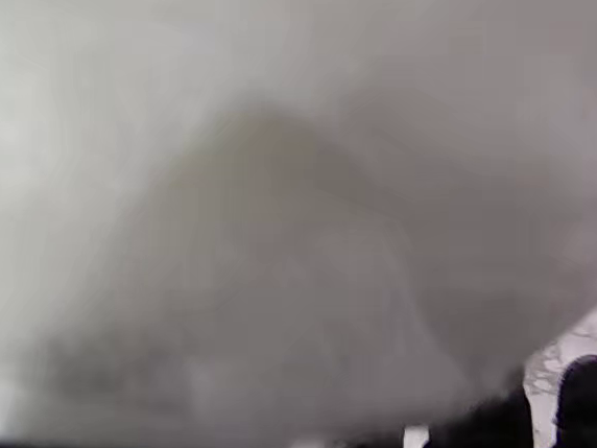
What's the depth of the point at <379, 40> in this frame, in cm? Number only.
10.1
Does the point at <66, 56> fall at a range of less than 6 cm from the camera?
No.
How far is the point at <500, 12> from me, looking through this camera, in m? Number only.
0.099
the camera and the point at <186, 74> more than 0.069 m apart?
Yes.
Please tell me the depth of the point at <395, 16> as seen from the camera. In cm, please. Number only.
9.8
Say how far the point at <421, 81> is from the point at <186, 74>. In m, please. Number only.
0.043
